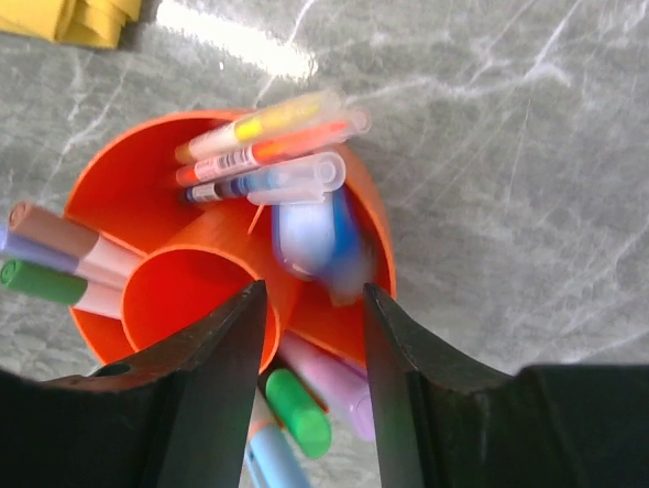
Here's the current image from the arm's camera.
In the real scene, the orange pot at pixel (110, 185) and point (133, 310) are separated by 2.3 inches, point to point.
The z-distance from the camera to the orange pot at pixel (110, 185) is 7.4 inches.
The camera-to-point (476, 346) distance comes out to 10.9 inches.
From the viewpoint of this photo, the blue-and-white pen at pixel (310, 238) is 6.1 inches away.
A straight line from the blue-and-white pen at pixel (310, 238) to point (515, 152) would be 5.8 inches long.
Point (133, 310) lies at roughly 6.6 inches from the camera.
